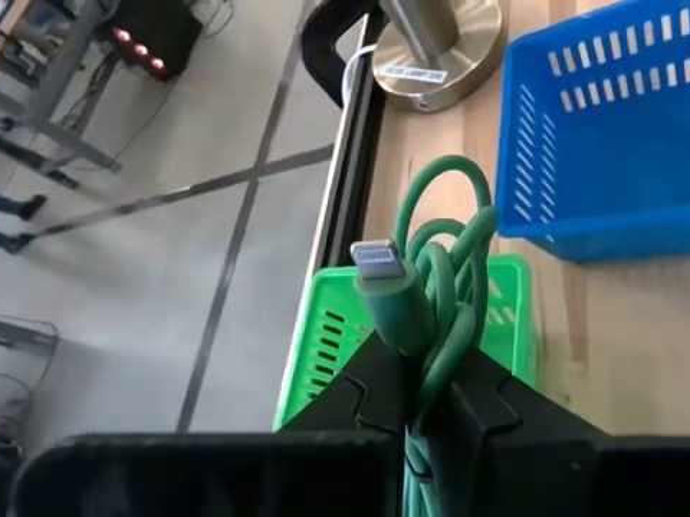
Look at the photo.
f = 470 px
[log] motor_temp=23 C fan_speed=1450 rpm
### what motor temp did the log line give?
23 c

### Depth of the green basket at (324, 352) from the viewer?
9.5 in.

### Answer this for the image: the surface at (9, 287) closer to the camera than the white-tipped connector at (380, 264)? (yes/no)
No.

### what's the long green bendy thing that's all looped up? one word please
cable

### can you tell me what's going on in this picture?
a black gripper is holding a bundled green charging cable over a wooden table with a blue basket and a green basket on it.

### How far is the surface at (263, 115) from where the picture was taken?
88.0 in.

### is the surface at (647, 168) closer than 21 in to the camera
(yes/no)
Yes.

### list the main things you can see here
a coiled cable, two plastic baskets, a metal lamp base, a wooden table, black gripper fingers

